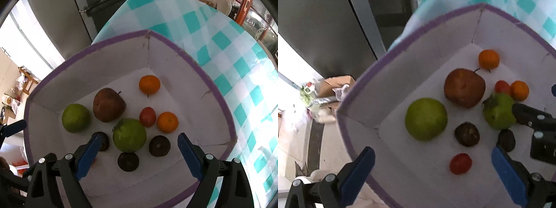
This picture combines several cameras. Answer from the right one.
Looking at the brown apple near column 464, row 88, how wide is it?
0.06 m
